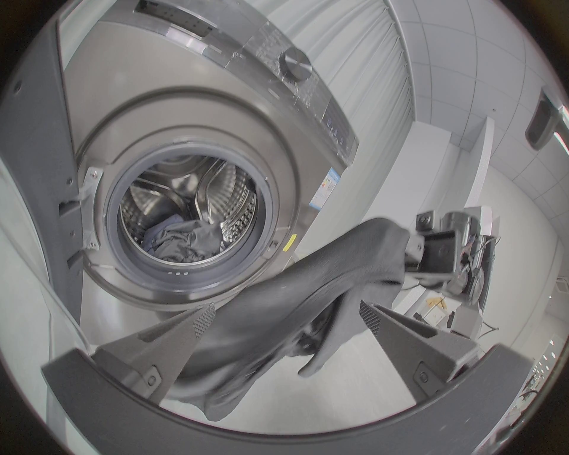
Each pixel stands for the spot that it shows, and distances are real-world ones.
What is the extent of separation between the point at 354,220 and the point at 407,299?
1.281 m

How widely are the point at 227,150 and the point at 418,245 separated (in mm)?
281

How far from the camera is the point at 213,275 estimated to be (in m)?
0.360

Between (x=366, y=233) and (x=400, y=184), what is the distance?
2.645m

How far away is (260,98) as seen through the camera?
189mm

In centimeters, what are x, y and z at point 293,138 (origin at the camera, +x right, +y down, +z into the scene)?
(1.6, -16.4, 26.3)

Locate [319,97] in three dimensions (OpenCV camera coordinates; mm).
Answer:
(67, -249, 238)

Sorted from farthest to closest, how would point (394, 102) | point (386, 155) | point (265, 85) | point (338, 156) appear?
point (386, 155)
point (394, 102)
point (338, 156)
point (265, 85)

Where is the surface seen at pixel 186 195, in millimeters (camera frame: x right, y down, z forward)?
(-336, -105, 466)

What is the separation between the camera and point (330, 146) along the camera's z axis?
0.322 m

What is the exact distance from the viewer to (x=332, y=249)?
13.1 centimetres

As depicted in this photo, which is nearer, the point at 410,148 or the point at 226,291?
the point at 226,291

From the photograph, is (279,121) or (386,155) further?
(386,155)

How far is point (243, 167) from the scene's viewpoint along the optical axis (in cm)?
24.5

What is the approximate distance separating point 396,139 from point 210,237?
2638 mm

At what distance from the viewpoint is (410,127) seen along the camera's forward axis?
1890 mm

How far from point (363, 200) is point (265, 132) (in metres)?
2.117

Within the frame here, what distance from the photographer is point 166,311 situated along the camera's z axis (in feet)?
0.952

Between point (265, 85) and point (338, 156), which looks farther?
point (338, 156)

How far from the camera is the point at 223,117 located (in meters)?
0.188

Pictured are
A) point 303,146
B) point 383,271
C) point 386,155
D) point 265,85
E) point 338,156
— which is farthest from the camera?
point 386,155

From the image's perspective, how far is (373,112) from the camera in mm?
1169

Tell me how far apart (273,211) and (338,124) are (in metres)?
0.252
